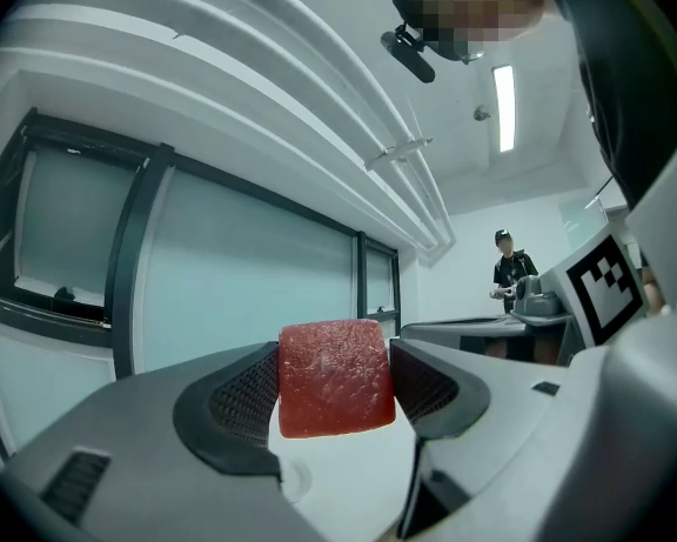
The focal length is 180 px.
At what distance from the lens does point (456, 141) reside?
1.949 m

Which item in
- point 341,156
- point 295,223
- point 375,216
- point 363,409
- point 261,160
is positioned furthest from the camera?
point 375,216

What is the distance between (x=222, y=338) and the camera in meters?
0.816

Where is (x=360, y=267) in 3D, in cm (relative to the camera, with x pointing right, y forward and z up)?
(20.7, 167.7, 3.3)

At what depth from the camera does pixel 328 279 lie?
1453 millimetres

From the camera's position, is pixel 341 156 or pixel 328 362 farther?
pixel 341 156

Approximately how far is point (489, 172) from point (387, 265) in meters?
2.646

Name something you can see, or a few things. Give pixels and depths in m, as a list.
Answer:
- meat (333, 377): 0.080 m

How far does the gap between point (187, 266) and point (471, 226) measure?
3.566 meters

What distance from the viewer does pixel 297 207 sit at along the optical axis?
3.939 ft

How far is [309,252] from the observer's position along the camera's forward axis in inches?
52.06

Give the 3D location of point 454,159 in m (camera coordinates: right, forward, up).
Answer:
(1.922, 2.307, 1.816)

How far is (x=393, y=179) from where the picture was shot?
1197 millimetres

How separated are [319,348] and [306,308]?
47.86 inches

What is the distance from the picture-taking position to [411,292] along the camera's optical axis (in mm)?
2202

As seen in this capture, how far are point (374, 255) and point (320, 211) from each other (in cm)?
95.9

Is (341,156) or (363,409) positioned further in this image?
(341,156)

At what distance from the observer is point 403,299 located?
7.402 ft
